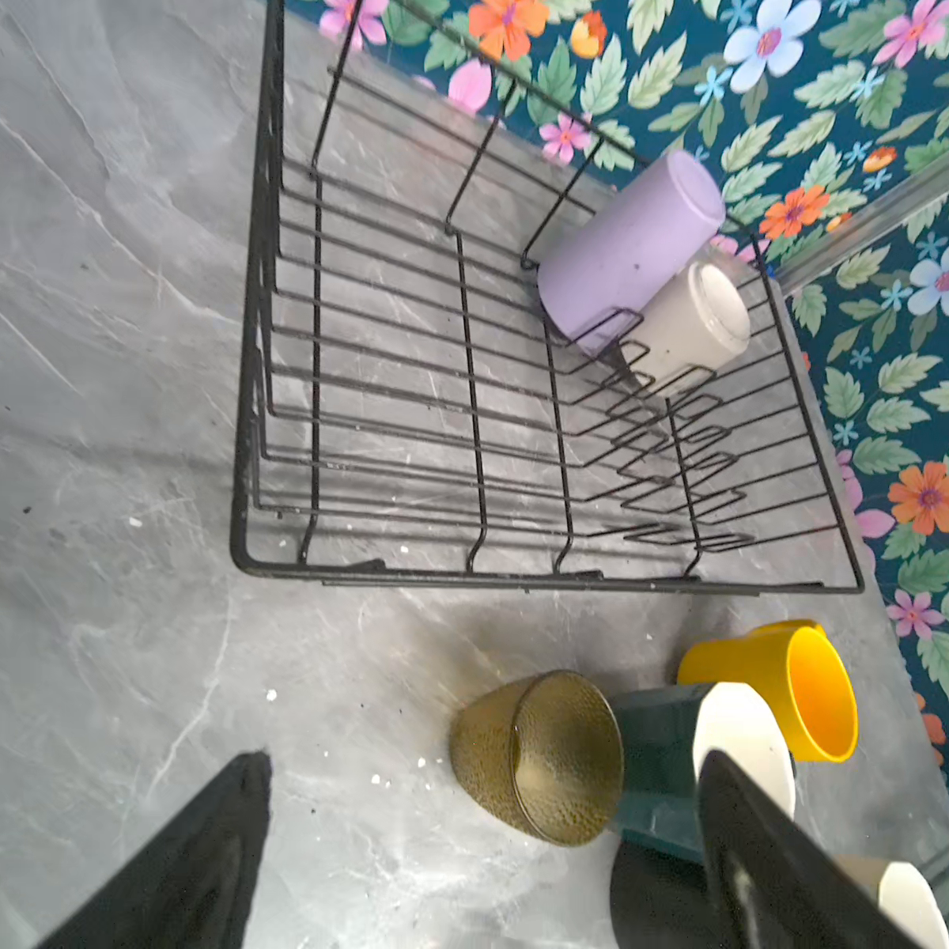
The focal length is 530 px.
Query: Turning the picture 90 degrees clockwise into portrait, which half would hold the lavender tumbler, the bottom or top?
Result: Bottom
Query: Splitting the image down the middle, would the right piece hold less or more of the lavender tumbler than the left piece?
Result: More
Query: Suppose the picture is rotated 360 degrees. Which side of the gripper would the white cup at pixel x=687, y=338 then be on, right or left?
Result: Right
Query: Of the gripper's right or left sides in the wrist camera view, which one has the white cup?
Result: Right
